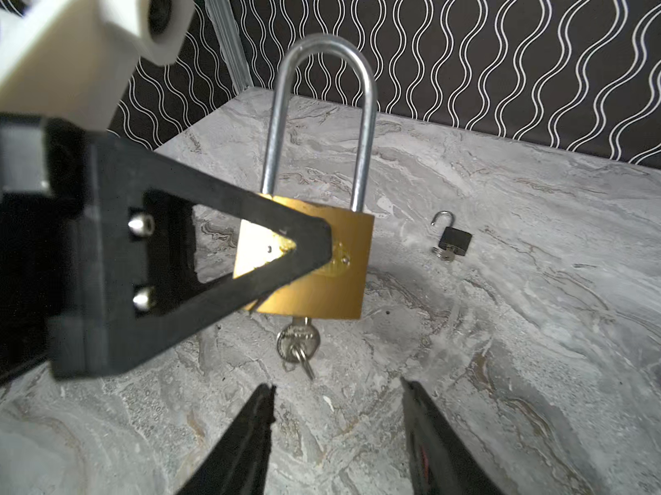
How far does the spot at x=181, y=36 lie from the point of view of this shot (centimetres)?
around 11.8 centimetres

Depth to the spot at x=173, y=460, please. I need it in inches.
around 9.4 inches

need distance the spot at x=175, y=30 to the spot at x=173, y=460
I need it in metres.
around 0.288 metres

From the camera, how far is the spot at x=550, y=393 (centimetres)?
around 23.5 centimetres

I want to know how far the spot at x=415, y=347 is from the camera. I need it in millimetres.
around 271 millimetres

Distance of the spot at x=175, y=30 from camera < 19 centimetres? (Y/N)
Y

